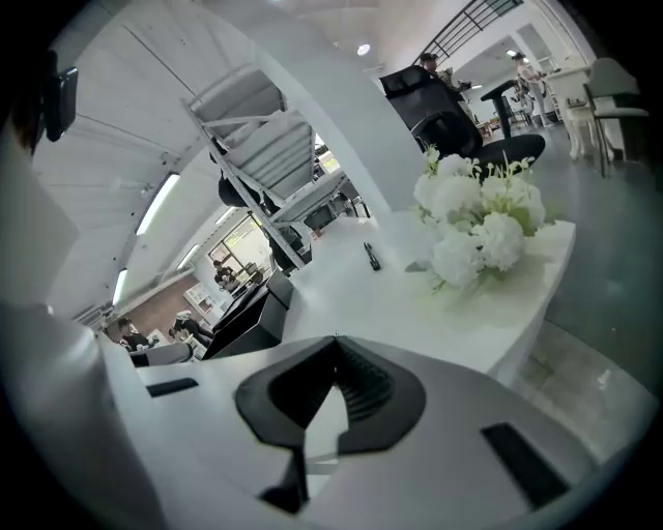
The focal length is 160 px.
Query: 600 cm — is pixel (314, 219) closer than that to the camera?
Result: Yes
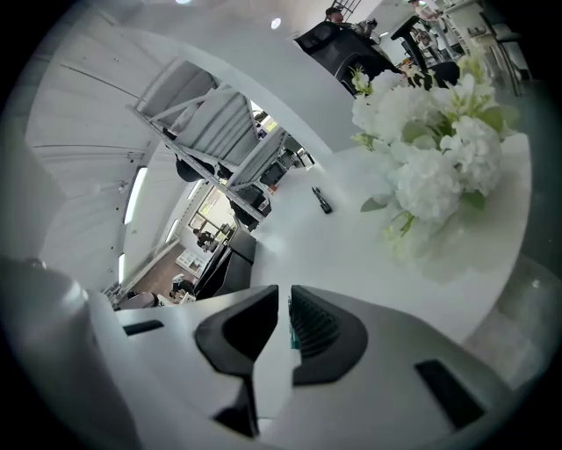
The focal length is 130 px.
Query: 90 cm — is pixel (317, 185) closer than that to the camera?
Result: Yes
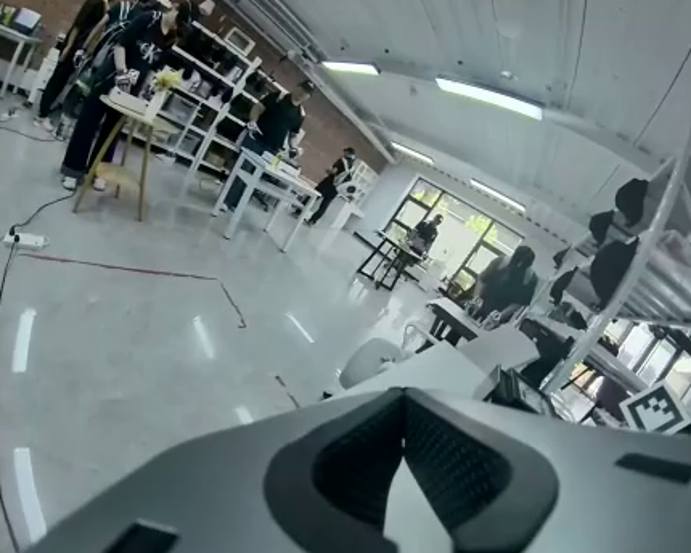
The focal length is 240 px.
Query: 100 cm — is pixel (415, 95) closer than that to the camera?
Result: No
